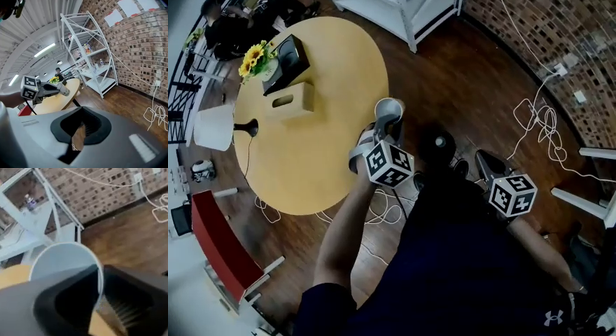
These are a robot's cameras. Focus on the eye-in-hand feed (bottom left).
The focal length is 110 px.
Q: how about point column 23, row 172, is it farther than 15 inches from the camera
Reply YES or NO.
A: YES
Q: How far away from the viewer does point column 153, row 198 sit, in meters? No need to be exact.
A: 1.02
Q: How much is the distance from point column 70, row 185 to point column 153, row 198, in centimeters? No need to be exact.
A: 95
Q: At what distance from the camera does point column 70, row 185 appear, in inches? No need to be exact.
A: 36
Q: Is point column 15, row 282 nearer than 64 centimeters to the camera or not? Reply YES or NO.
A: YES
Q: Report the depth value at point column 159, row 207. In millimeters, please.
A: 961
